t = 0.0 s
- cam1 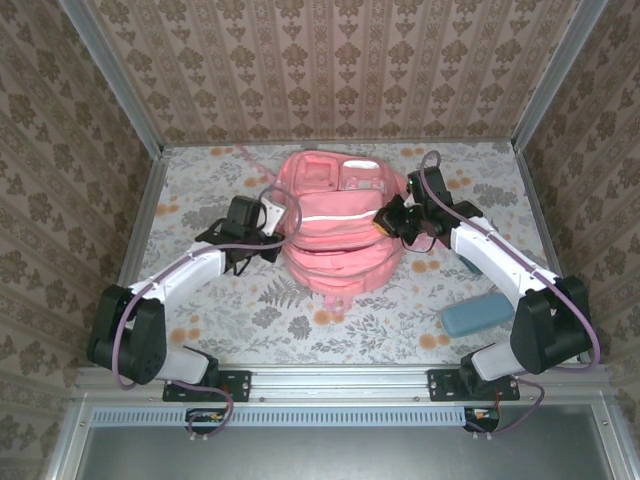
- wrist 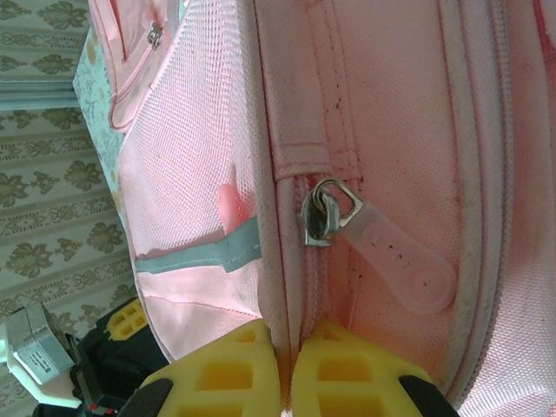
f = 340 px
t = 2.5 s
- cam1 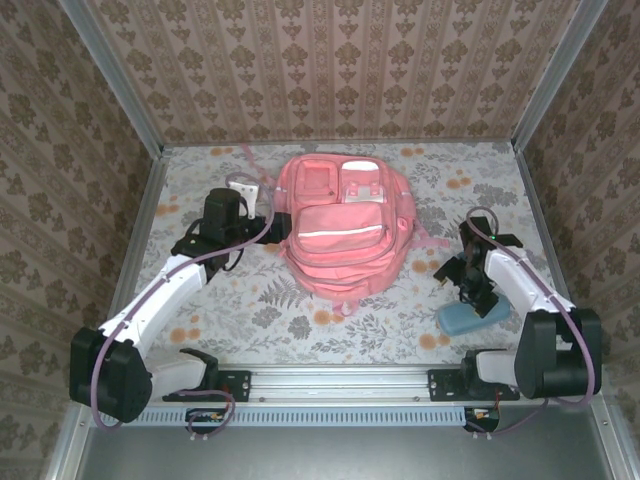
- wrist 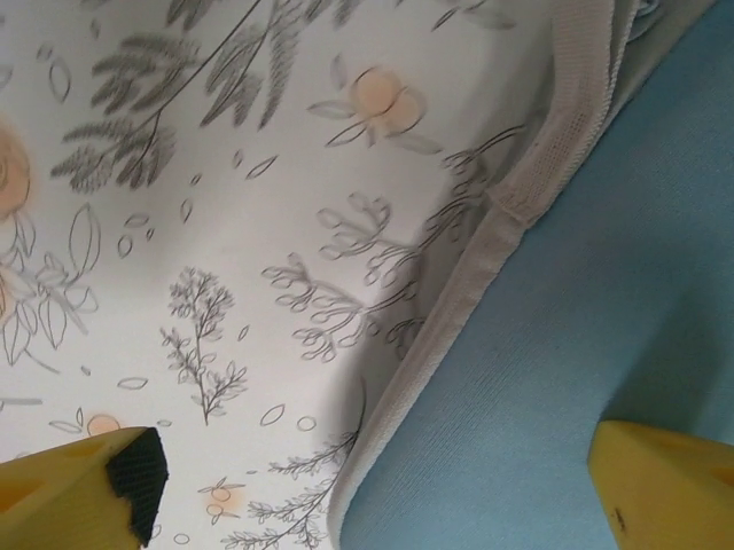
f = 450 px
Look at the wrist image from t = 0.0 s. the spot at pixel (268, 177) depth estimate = 7.1 centimeters
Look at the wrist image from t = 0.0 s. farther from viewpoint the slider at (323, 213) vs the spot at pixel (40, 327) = The spot at pixel (40, 327)
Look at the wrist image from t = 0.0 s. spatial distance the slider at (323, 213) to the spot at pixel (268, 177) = 1.4 centimeters
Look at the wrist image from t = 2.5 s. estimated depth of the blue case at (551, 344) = 9.3 centimeters
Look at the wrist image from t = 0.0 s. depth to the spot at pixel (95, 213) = 72.3 centimeters
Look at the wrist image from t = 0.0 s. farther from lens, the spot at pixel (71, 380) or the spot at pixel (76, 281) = The spot at pixel (76, 281)
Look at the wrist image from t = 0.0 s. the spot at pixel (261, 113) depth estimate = 7.0 centimeters
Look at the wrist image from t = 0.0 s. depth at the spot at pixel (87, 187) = 72.5 centimeters
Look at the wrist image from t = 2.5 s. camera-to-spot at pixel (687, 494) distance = 6.7 centimeters
